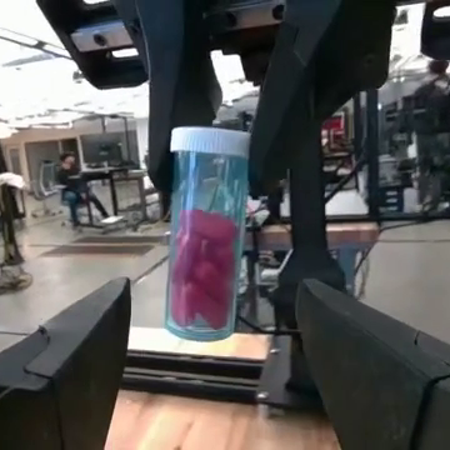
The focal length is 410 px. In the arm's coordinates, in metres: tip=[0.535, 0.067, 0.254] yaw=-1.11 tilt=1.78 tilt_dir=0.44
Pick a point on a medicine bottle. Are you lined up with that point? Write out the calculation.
Medicine bottle: pixel (208, 234)
Going straight down, the gripper lands at: (222, 298)
Error right in the image ≈ -0.002 m
Error up in the image ≈ 0.000 m
Image right, in the arm's axes = (cos(yaw), sin(yaw)) = (cos(-1.11), sin(-1.11)) = (0.445, -0.896)
Image up, in the arm's axes = (-sin(yaw), cos(yaw)) = (0.896, 0.445)
Move = error right · image right + error up · image up = -0.002 · (0.445, -0.896) + 0.000 · (0.896, 0.445) = (-0.001, 0.002) m
New position = tip + move = (0.535, 0.067) + (-0.001, 0.002) = (0.534, 0.069) m
Distance to move = √((-0.001)² + 0.002²) = 0.002 m
Lined up (within 0.02 m)? 0.002 < 0.02, so yes
